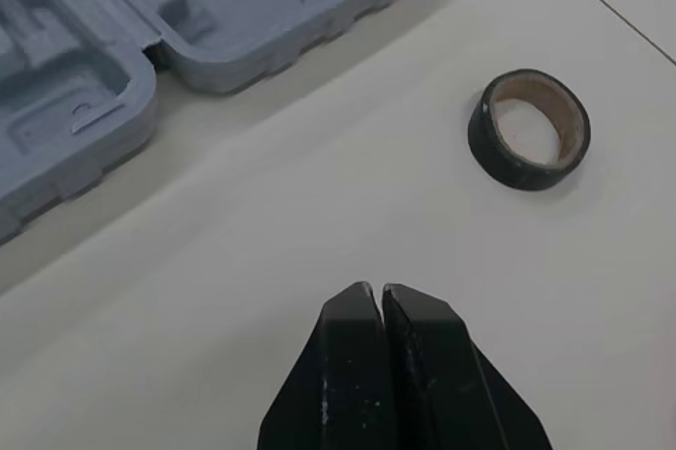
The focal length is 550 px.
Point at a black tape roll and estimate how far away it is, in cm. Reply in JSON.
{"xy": [527, 85], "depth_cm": 19.3}
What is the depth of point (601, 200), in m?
0.194
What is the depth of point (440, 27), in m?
0.213
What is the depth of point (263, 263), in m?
0.158
